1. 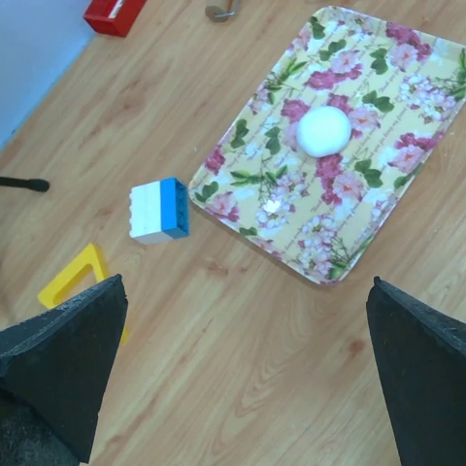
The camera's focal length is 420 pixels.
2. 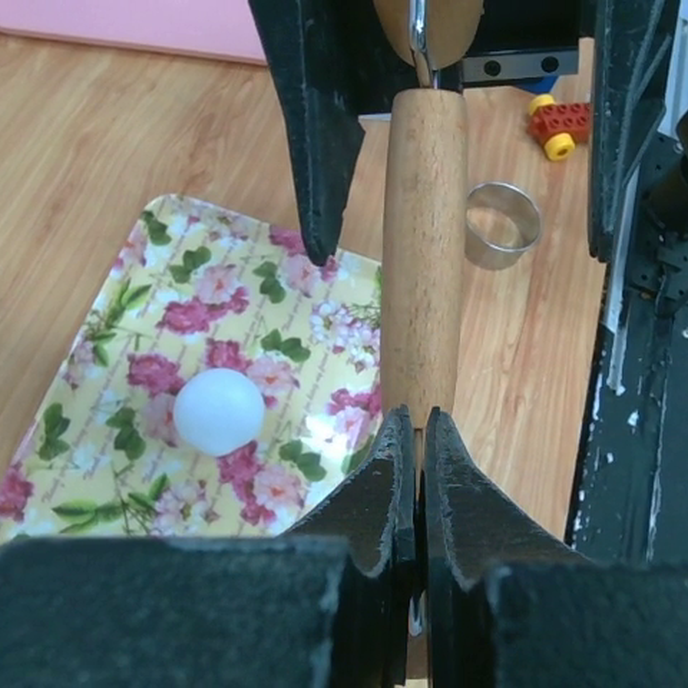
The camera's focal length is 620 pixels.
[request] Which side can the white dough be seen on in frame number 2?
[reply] left
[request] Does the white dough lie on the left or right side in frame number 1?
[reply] right
